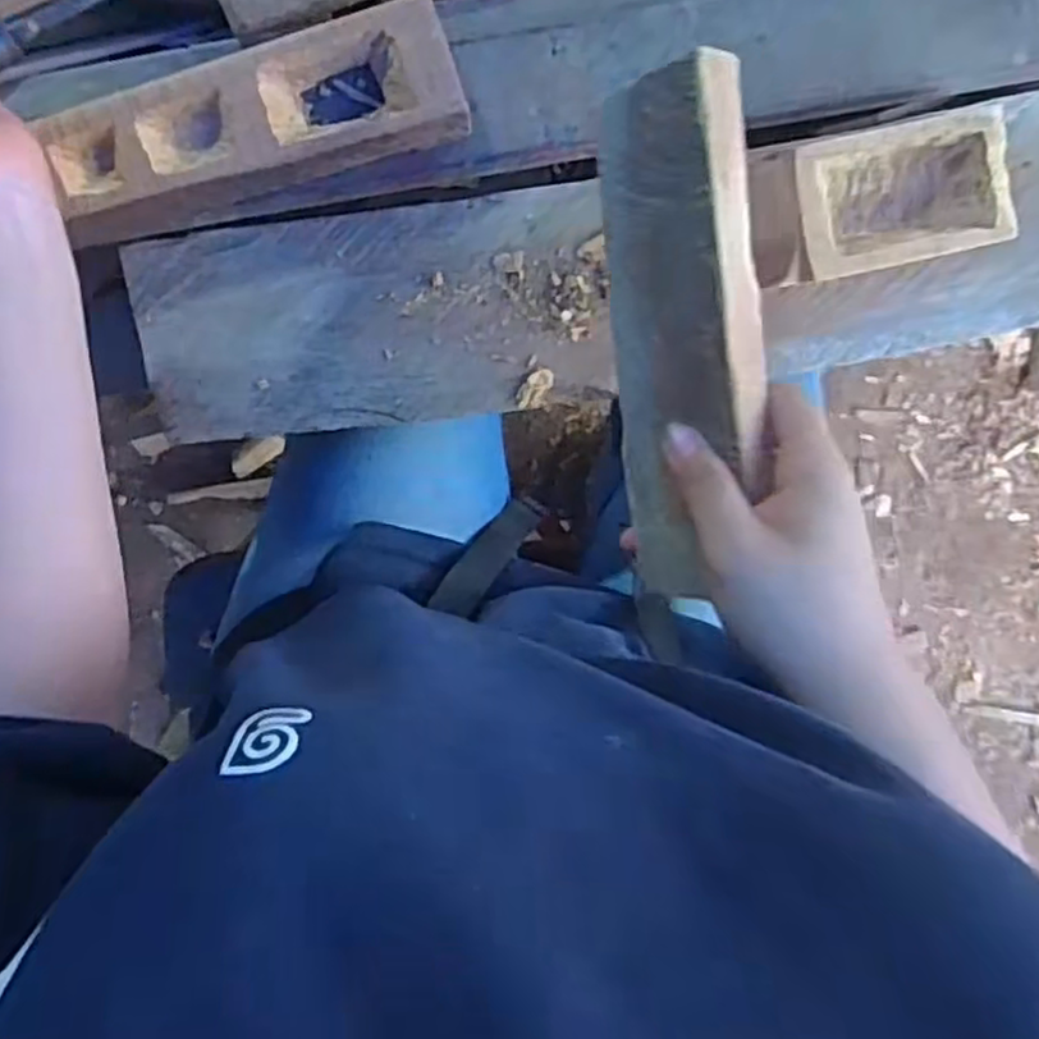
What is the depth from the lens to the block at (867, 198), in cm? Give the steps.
Edge pixels: (752, 227), (1009, 173)
Actual size across the line of sight ≈ 12.9 cm
Size in pixels = √((1009 − 752)² + (227 − 173)²) = 263 px
Focal length ≈ 880 px
Depth = focal length × actual size ÷ size in pixels = 880 × 12.9 ÷ 263 = 43.2 cm
